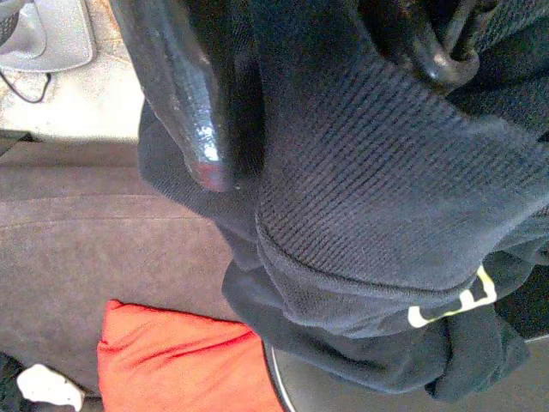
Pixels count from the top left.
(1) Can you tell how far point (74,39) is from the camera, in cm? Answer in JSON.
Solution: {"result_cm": 72}
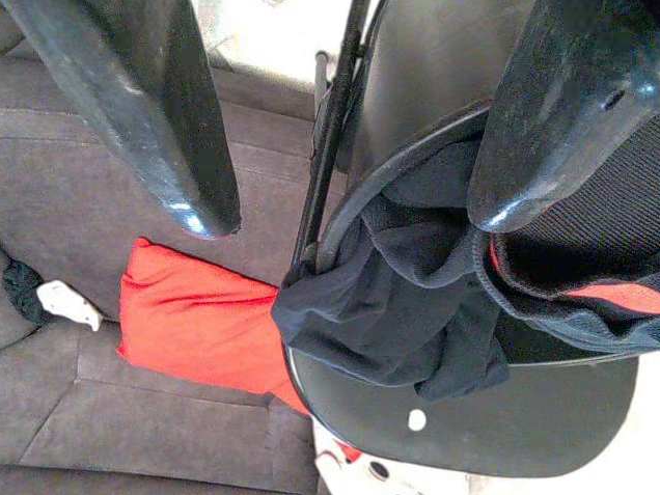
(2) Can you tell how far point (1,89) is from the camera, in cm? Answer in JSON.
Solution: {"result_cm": 54}
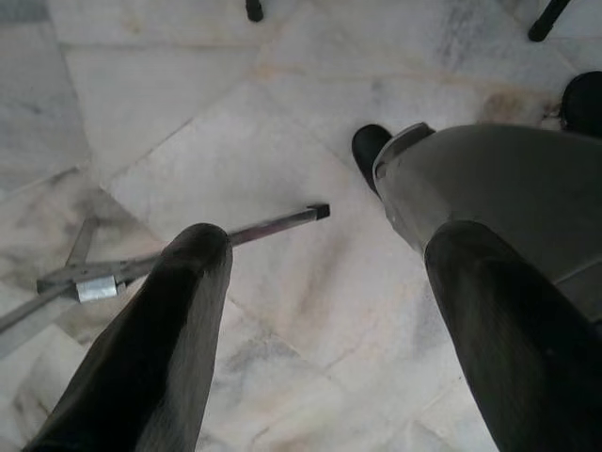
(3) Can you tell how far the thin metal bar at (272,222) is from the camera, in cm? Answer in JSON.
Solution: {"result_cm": 53}
